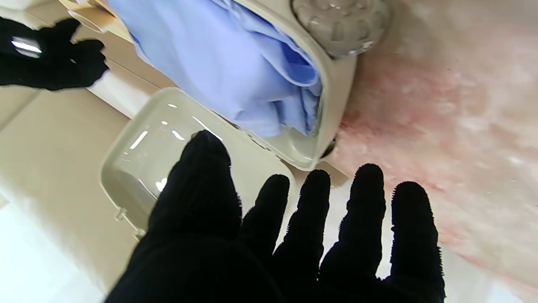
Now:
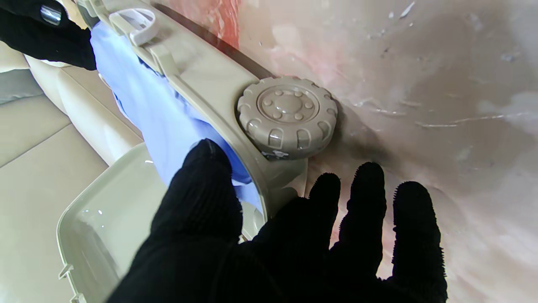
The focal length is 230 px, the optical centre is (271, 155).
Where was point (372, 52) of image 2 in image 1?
out of view
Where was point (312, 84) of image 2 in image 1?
out of view
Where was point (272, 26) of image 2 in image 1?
out of view
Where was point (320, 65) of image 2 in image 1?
out of view
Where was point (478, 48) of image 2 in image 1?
out of view
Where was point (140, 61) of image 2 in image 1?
out of view
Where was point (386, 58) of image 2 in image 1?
out of view
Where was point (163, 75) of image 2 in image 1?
out of view
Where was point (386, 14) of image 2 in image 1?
out of view
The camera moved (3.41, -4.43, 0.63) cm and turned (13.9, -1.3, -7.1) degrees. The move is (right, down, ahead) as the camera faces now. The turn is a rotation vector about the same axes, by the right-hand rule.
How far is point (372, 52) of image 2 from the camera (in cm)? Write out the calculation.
In image 1: out of view, so can't triangulate
Estimated depth ≈ 10.9 cm
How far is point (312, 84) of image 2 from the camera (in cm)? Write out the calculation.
In image 1: out of view, so can't triangulate
Estimated depth ≈ 13.4 cm
